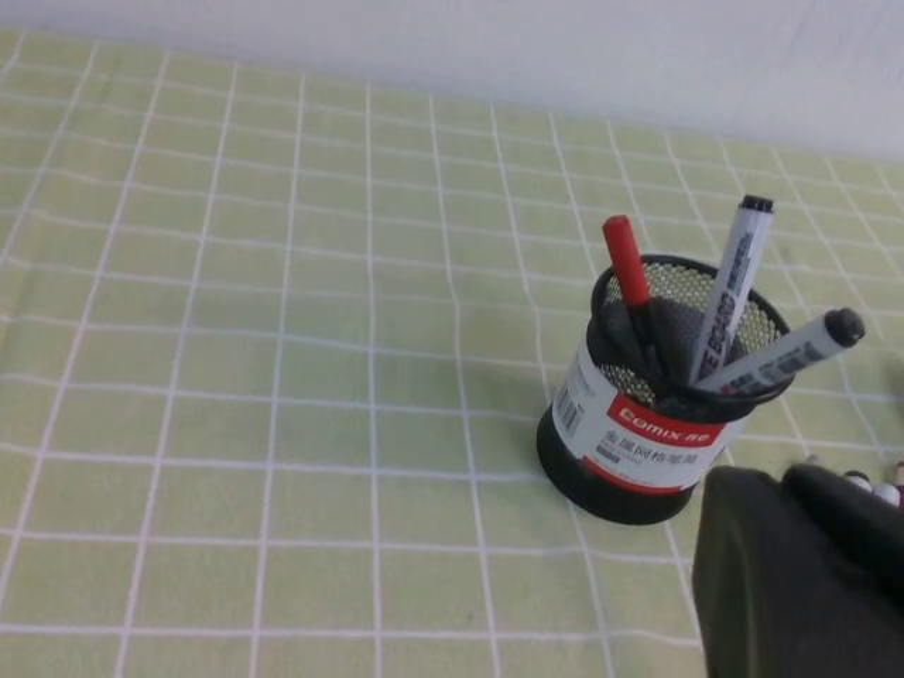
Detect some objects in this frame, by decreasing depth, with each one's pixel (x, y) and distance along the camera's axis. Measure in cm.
- white marker pen: [736, 273], 37.9 cm
- black mesh pen holder: [625, 442], 37.4 cm
- red marker pen: [617, 233], 36.6 cm
- white marker pen: [822, 338], 31.6 cm

